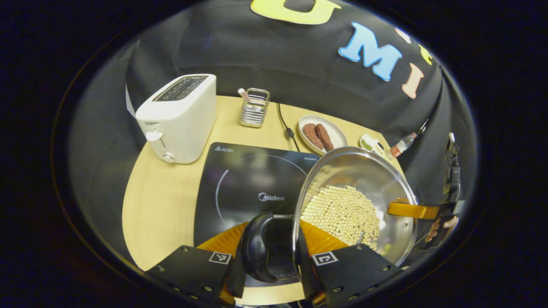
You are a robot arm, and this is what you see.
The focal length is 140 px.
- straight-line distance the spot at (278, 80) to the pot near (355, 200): 0.559 metres.
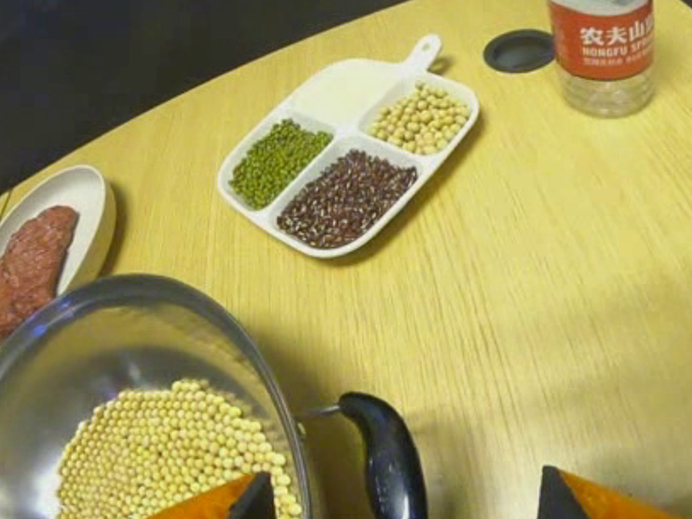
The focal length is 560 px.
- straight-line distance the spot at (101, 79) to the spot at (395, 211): 0.420 metres.
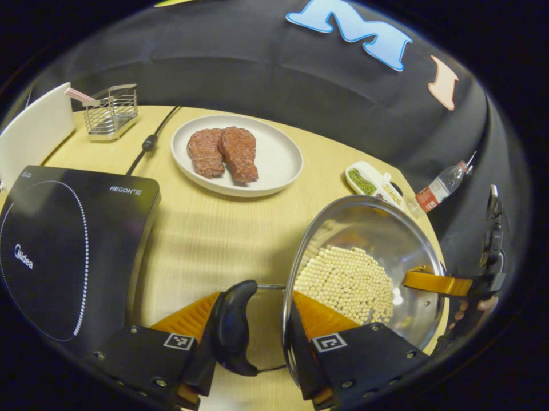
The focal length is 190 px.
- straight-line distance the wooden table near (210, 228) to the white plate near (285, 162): 0.189 metres.
